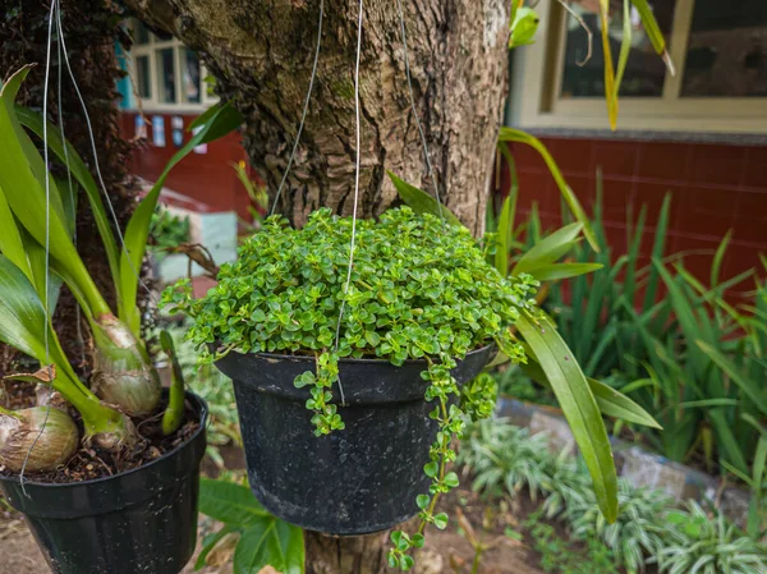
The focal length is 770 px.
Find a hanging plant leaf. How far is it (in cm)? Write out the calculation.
Position in the image: (150, 202)
Endpoints: (122, 317), (226, 102)
Span in pixels = sqrt((226 - 122)^2 + (317 - 102)^2) = 239 px
Real span: about 21.7 cm
Distance = focal length * real span / span in pixels = 770 * 21.7 / 239 = 69.9 cm
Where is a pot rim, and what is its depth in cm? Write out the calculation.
Position in the image: (350, 359)
Endpoints: (215, 362), (494, 344)
Span in pixels = sqrt((494 - 215)^2 + (362 - 344)^2) = 280 px
Real span: about 19.6 cm
Distance = focal length * real span / span in pixels = 770 * 19.6 / 280 = 53.9 cm
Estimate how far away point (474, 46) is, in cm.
68.1
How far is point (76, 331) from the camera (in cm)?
83.2
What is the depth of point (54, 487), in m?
0.57
